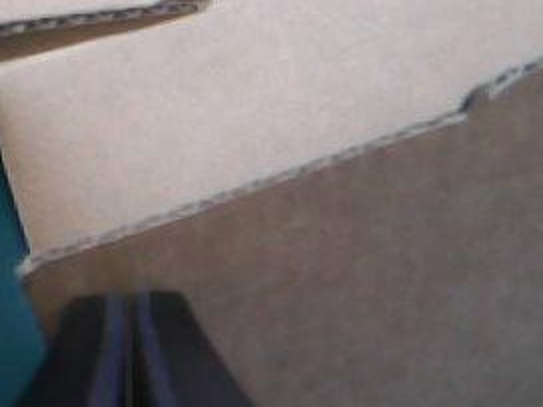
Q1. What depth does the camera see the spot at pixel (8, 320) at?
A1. 201 millimeters.

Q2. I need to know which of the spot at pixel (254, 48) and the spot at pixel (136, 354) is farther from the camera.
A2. The spot at pixel (254, 48).

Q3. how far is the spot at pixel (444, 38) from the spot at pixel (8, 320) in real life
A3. 113 millimeters.

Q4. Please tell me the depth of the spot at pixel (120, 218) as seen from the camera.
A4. 210 millimeters.

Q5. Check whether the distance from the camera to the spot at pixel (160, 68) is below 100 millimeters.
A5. Nope.

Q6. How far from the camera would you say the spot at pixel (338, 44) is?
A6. 222 millimeters.

